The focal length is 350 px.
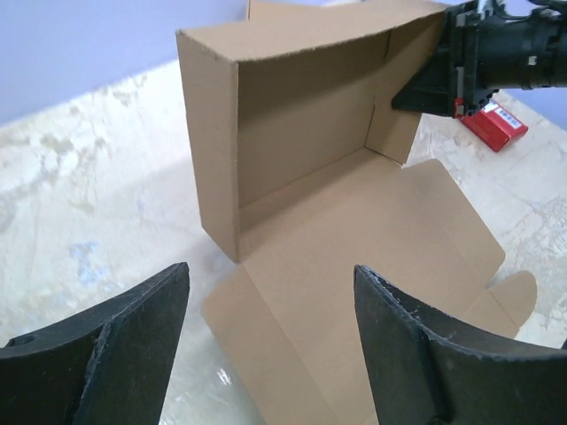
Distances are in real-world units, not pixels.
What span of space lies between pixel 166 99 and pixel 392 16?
38.5 centimetres

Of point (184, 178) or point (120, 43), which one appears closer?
point (184, 178)

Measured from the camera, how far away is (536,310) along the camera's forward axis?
1.406 ft

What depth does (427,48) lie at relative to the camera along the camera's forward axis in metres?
0.343

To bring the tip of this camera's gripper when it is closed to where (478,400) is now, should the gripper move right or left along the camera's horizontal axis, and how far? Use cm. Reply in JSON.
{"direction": "right", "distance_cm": 3.9}

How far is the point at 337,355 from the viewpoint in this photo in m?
0.310

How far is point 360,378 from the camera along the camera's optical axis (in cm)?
30.8

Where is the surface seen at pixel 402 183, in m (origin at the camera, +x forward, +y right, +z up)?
(0.429, 0.141, 0.039)

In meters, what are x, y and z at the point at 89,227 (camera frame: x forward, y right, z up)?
(0.415, -0.243, -0.014)

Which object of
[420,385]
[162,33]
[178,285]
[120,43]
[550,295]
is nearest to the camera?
[420,385]

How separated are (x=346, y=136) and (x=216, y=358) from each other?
0.288 m

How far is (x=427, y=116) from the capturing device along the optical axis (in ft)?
1.971

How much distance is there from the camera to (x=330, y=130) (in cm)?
38.3

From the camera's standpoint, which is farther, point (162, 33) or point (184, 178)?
point (162, 33)

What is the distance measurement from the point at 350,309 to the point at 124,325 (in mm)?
272

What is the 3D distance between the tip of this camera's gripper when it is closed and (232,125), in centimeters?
11.0

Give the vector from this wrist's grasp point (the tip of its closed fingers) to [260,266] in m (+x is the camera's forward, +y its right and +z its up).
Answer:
(0.174, -0.019, -0.023)

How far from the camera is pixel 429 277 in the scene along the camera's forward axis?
378 mm

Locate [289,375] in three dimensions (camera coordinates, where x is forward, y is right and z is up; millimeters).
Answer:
(291, 0, -136)

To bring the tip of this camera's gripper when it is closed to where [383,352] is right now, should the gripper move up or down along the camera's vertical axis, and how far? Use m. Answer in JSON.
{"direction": "down", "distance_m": 0.017}

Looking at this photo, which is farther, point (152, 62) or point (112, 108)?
point (152, 62)

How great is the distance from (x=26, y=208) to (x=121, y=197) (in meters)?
0.110

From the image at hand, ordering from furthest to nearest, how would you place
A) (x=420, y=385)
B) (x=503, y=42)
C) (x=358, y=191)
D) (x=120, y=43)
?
(x=120, y=43)
(x=358, y=191)
(x=503, y=42)
(x=420, y=385)

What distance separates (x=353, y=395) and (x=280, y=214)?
18.1cm

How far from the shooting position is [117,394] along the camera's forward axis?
0.085m

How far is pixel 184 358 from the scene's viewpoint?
1.156ft

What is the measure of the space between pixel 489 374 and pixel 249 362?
264 millimetres
